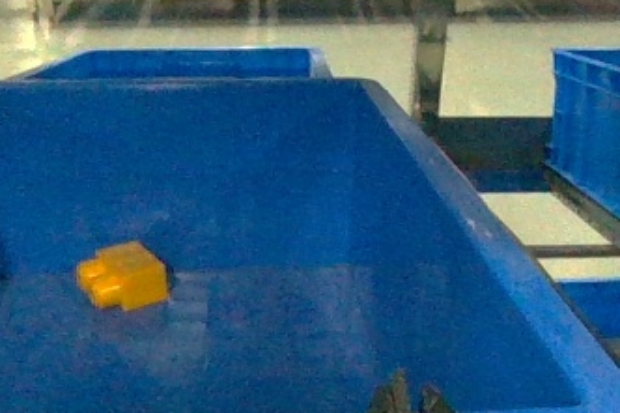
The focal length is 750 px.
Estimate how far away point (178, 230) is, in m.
0.64
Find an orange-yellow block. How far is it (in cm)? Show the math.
Position in the image: (124, 277)
Edge pixels: (83, 288), (164, 267)
Apparent span = √((164 − 83)² + (288 − 267)²) = 84 px
Actual span ≈ 6.6 cm
Distance from the camera = focal length × actual span ÷ apparent span = 750 × 6.6 ÷ 84 = 58.9 cm
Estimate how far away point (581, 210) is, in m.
0.99
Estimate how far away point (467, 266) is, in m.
0.31
